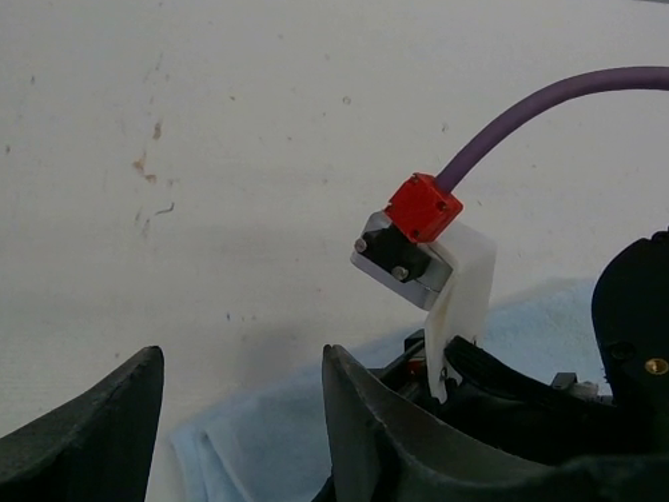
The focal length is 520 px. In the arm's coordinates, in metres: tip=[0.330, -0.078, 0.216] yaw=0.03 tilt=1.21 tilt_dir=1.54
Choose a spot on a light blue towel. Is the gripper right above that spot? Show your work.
Light blue towel: at (254, 455)
Going straight down, the gripper lands at: (204, 414)
Gap right in the picture ≈ 0.032 m
Gap up in the picture ≈ -0.025 m
Picture right, in the arm's axes = (cos(yaw), sin(yaw)) = (cos(0.03), sin(0.03)) = (1.000, 0.030)
Picture up, in the arm's axes = (-sin(yaw), cos(yaw)) = (-0.030, 1.000)
Move = gap right × picture right + gap up × picture up = 0.032 × (1.000, 0.030) + (-0.025) × (-0.030, 1.000) = (0.033, -0.024) m
Target = tip + move = (0.330, -0.078) + (0.033, -0.024) = (0.363, -0.102) m
Length of the move = √(0.033² + (-0.024)²) = 0.041 m
Lined up (within 0.02 m)? 0.041 ≥ 0.02, so no
